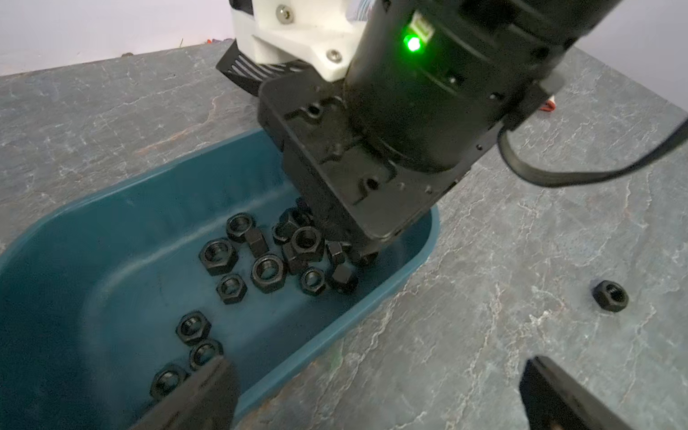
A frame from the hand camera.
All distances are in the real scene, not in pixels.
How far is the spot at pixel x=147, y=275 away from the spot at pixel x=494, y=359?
Approximately 27 cm.
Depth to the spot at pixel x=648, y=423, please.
Approximately 19 cm.
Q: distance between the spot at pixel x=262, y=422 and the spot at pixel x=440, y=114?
Approximately 20 cm.
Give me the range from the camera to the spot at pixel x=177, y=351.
Approximately 22 cm.
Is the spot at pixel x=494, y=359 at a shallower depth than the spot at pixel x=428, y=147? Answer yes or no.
No.
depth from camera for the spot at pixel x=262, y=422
Approximately 20 cm.
